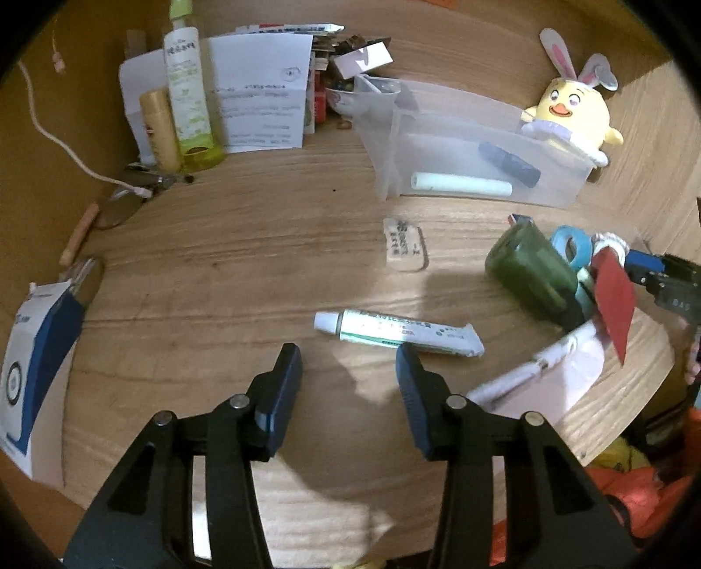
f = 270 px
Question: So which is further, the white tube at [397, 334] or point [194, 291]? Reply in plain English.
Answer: Comparing the white tube at [397, 334] with point [194, 291], the object at greater depth is point [194, 291].

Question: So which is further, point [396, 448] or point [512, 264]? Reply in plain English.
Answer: Comparing point [396, 448] with point [512, 264], the object at greater depth is point [512, 264].

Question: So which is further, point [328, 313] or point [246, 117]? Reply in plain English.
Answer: Comparing point [328, 313] with point [246, 117], the object at greater depth is point [246, 117].

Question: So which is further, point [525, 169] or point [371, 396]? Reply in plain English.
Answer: Comparing point [525, 169] with point [371, 396], the object at greater depth is point [525, 169].

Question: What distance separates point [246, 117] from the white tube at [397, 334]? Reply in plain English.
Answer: A string stretched from point [246, 117] to the white tube at [397, 334] would measure 0.266m.

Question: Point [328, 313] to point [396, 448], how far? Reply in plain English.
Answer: The direct distance between point [328, 313] and point [396, 448] works out to 0.074m.

